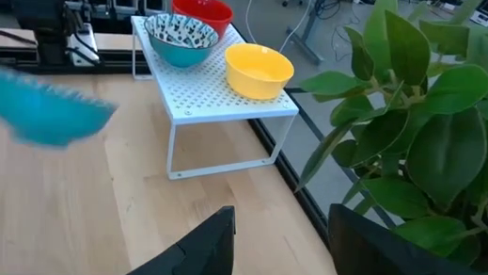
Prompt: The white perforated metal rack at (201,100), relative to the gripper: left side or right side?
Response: left

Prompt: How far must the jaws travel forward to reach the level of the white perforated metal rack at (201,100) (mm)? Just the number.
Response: 378

